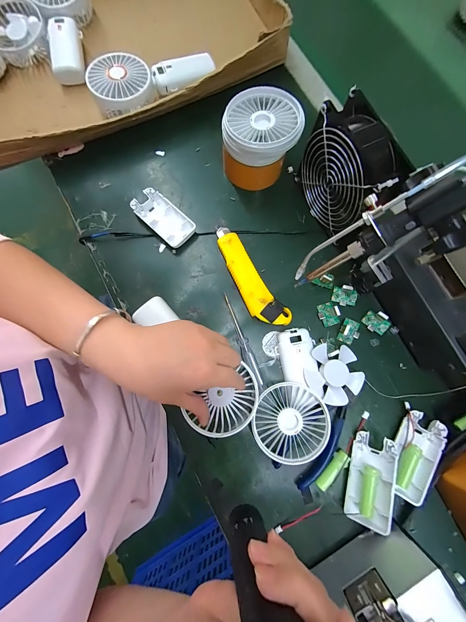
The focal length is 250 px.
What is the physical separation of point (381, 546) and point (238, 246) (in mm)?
369

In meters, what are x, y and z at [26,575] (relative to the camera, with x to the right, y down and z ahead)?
(-0.138, 0.177, 0.167)

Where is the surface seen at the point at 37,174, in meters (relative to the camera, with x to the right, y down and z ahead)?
(-0.918, -0.639, 1.173)

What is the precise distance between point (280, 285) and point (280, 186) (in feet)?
0.499

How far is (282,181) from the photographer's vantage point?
37.3cm

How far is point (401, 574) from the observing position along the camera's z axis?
0.737 ft

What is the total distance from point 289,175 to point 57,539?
0.470 m

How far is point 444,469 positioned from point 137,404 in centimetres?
37.9

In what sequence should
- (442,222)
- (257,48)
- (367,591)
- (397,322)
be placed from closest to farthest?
(442,222) < (367,591) < (397,322) < (257,48)

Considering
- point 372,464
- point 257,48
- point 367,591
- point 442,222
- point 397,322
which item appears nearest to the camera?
point 442,222

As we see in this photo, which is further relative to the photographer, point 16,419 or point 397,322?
point 397,322

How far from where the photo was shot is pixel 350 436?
303 mm

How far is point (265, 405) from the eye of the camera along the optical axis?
0.303 m

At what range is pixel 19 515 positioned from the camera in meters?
0.178

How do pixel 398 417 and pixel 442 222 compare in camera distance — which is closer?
pixel 442 222

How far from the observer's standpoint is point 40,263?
28.1 cm

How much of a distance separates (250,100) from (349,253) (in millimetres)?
241

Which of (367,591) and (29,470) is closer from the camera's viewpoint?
(29,470)

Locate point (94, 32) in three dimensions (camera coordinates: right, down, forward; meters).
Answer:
(-0.242, -0.488, 0.438)

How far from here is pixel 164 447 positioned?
1.296 ft

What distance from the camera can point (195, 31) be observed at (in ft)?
1.713

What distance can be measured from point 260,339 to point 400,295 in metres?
0.186

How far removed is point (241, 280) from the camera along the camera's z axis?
325 millimetres
